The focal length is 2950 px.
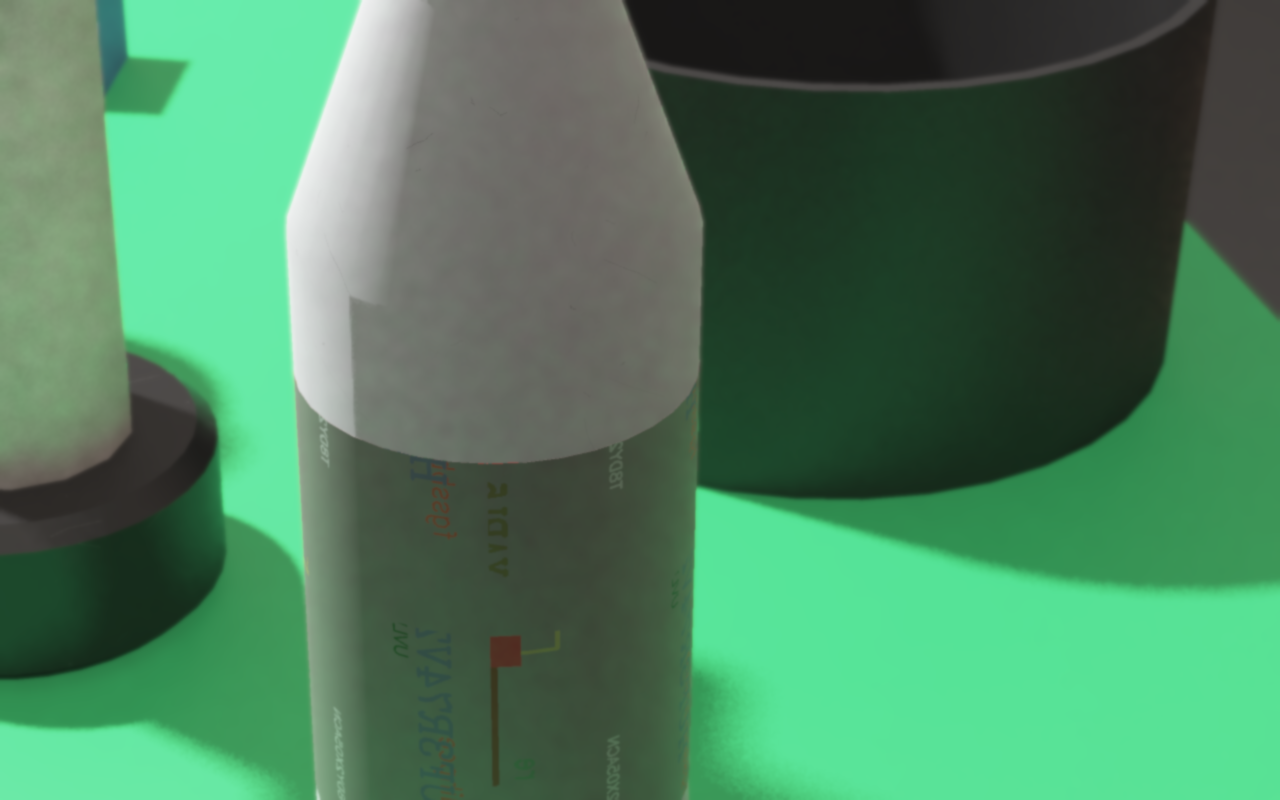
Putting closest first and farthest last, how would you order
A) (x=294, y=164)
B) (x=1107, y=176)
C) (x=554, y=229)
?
(x=554, y=229) → (x=1107, y=176) → (x=294, y=164)

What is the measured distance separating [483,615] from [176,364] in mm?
260

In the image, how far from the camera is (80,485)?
556 millimetres

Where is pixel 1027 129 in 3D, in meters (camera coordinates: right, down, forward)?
(0.077, -0.054, 0.583)

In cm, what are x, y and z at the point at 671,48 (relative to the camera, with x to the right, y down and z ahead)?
(0.8, -8.8, 73.7)

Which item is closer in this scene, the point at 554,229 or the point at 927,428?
the point at 554,229

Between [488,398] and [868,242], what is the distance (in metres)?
0.197

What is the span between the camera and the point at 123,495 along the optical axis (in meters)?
0.553

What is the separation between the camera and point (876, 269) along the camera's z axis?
1.940ft

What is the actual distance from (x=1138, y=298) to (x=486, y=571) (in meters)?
0.253

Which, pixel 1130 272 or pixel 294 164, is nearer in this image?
pixel 1130 272

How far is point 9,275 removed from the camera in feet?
1.749

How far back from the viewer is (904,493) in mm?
621

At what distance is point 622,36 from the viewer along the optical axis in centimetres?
40.5

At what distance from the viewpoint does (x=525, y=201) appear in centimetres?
39.7

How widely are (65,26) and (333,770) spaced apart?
0.149 m

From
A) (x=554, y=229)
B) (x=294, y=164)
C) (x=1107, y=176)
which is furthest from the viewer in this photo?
(x=294, y=164)

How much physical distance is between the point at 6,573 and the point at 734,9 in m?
0.272

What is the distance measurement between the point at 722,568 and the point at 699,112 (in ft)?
0.304

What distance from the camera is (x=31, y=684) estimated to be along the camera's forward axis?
0.560m

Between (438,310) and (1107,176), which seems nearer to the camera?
(438,310)

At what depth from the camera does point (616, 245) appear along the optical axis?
1.324 feet

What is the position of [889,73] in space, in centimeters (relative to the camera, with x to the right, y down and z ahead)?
(6.3, -8.2, 74.4)
